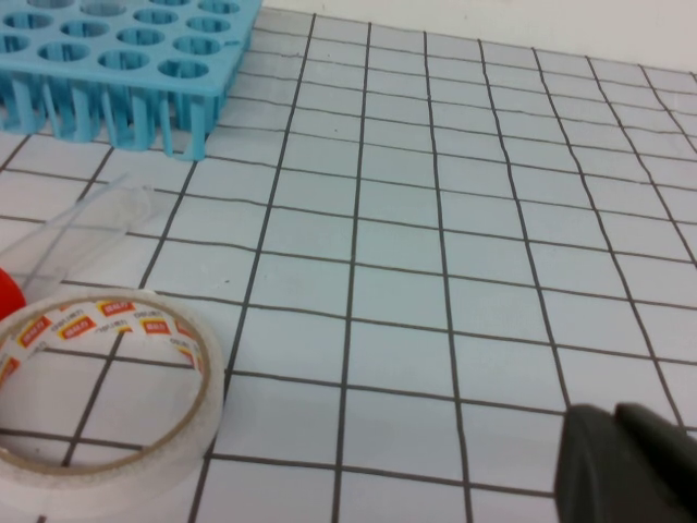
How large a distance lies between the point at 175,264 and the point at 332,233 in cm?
8.7

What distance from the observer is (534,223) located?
400 mm

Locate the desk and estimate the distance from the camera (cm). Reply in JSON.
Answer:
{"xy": [436, 274], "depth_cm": 35.1}

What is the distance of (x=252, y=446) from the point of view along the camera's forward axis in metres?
0.257

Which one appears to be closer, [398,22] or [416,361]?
[416,361]

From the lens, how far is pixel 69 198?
1.177 ft

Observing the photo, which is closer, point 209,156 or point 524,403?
point 524,403

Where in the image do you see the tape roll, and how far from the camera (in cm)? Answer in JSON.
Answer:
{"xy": [104, 381], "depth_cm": 26.8}

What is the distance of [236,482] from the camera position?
0.245 meters

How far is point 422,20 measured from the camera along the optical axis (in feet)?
1.967

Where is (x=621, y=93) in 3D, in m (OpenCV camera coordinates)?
(0.239, -0.150, 0.565)

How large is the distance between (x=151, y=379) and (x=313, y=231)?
0.425ft

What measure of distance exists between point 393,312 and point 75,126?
0.228 meters

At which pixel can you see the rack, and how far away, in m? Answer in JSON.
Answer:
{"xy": [121, 65], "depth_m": 0.392}

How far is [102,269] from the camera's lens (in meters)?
0.320

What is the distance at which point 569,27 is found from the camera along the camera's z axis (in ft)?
1.968

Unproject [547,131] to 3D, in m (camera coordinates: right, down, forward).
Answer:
(0.155, -0.103, 0.494)

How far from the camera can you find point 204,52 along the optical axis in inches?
16.70

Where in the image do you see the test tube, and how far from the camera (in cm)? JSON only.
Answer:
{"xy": [76, 233], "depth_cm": 33.7}

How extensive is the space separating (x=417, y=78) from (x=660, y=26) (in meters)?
0.243

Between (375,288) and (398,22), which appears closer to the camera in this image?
(375,288)
